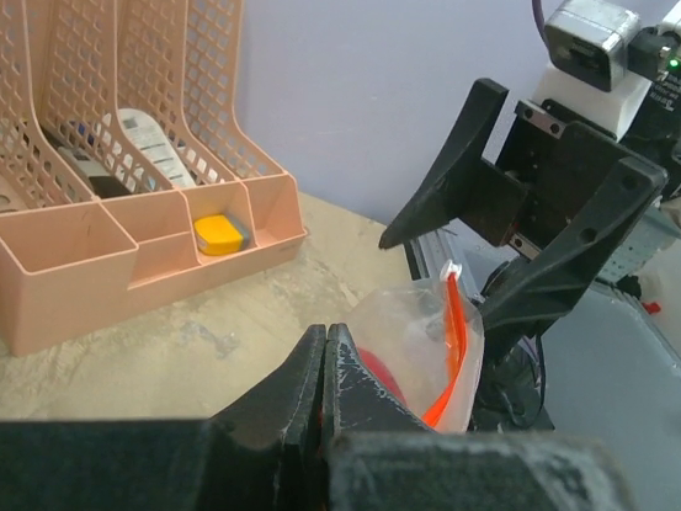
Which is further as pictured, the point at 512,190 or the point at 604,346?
the point at 604,346

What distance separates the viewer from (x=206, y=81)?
0.63 meters

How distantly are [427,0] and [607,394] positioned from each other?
622 mm

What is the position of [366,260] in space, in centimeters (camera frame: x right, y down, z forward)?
(3.8, 0.7, 69.5)

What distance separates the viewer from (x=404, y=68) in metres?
0.70

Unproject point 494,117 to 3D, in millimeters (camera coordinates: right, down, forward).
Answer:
(96, -86, 293)

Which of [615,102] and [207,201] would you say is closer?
[615,102]

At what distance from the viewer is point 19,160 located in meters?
0.47

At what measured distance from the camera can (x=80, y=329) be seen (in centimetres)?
39.6

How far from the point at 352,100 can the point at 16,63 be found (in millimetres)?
434

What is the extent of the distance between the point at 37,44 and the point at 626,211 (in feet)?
1.96

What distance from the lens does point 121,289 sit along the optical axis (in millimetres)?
400

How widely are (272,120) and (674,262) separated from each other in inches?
101.75

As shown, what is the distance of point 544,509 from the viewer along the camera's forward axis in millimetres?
29

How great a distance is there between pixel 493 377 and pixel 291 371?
1.768 ft

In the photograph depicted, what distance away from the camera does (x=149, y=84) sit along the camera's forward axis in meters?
0.58

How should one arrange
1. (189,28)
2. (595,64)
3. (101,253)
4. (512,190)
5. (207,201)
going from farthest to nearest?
1. (189,28)
2. (207,201)
3. (101,253)
4. (512,190)
5. (595,64)

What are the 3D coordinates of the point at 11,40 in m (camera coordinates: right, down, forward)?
(-0.288, -0.189, 0.422)

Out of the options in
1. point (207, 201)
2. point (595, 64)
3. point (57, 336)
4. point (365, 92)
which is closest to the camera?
point (595, 64)

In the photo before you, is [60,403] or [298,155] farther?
[298,155]

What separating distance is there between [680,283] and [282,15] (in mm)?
2598

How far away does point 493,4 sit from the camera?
2.129ft

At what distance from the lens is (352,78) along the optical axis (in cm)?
70.7
